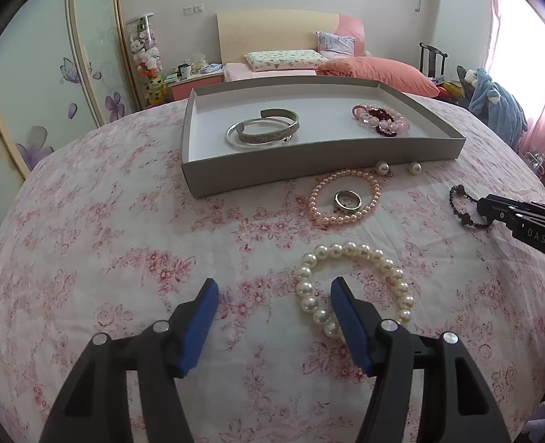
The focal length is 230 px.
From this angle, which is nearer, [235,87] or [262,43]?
[235,87]

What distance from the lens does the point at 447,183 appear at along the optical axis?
0.608 ft

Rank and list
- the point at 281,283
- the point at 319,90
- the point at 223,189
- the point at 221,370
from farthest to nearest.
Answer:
the point at 319,90 > the point at 223,189 > the point at 281,283 > the point at 221,370

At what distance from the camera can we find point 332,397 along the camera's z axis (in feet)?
0.274

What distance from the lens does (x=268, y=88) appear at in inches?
11.72

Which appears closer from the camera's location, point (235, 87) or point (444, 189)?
point (444, 189)

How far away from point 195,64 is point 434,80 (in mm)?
2426

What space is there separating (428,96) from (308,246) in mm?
1555

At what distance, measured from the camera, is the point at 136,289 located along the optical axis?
0.400 ft

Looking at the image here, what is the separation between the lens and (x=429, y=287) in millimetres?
118

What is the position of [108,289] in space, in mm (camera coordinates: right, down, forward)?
(-115, 46, 120)

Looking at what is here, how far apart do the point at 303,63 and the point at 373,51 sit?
3.979 feet

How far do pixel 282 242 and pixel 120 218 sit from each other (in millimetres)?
140

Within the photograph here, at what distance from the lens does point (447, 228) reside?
0.485 feet

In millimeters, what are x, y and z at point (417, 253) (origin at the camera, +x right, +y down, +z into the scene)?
(104, 22, 135)

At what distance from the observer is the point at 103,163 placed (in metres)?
0.223

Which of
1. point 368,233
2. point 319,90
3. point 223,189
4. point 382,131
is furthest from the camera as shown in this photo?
point 319,90

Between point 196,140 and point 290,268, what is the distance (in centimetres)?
17.8

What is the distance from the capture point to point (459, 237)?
141mm

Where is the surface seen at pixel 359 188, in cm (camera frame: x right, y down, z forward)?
(7.2, -2.8, 17.7)

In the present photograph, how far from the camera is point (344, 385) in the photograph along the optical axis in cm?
8.7

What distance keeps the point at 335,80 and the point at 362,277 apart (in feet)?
1.081

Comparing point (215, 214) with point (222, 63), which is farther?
point (222, 63)
